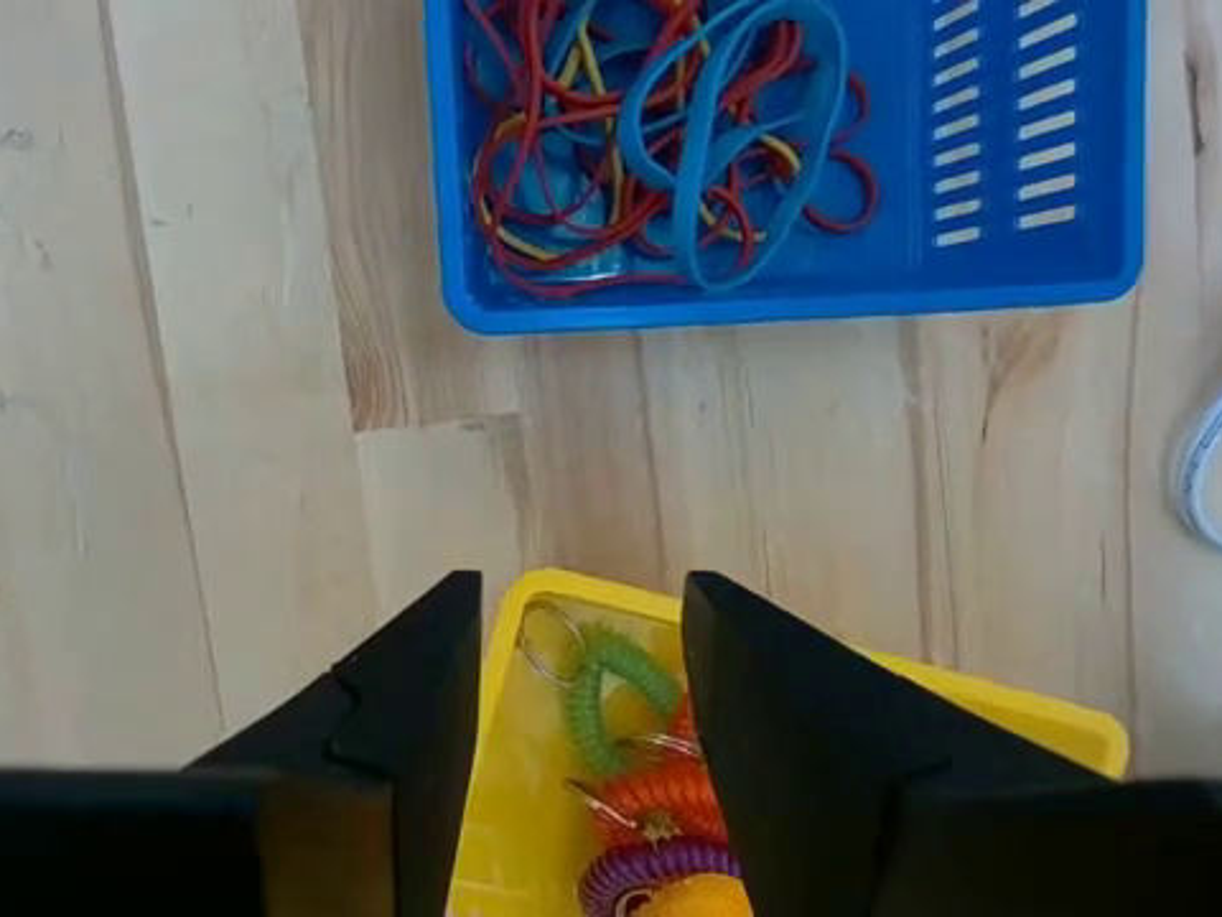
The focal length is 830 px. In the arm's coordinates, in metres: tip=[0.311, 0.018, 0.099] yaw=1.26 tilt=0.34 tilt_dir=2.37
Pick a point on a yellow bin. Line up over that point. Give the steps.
Yellow bin: pixel (543, 739)
Going straight down, the gripper lands at: (480, 509)
Offset right in the picture ≈ 0.018 m
Offset up in the picture ≈ -0.063 m
Picture right, in the arm's axes = (cos(yaw), sin(yaw)) = (cos(1.26), sin(1.26)) = (0.306, 0.952)
Picture up, in the arm's axes = (-sin(yaw), cos(yaw)) = (-0.952, 0.306)
Move = offset right × picture right + offset up × picture up = 0.018 × (0.306, 0.952) + (-0.063) × (-0.952, 0.306) = (0.065, -0.002) m
Target = tip + move = (0.311, 0.018) + (0.065, -0.002) = (0.376, 0.016) m
Distance to move = √(0.065² + (-0.002)²) = 0.065 m
Already lined up (within 0.02 m)? 0.065 ≥ 0.02, so no
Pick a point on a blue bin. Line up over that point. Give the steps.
Blue bin: pixel (785, 154)
Going straight down, the gripper lands at: (480, 509)
Offset right in the picture ≈ 0.078 m
Offset up in the picture ≈ 0.092 m
Picture right, in the arm's axes = (cos(yaw), sin(yaw)) = (cos(1.26), sin(1.26)) = (0.306, 0.952)
Picture up, in the arm's axes = (-sin(yaw), cos(yaw)) = (-0.952, 0.306)
Move = offset right × picture right + offset up × picture up = 0.078 × (0.306, 0.952) + 0.092 × (-0.952, 0.306) = (-0.064, 0.102) m
Target = tip + move = (0.311, 0.018) + (-0.064, 0.102) = (0.247, 0.120) m
Distance to move = √((-0.064)² + 0.102²) = 0.120 m
Already lined up (within 0.02 m)? 0.120 ≥ 0.02, so no
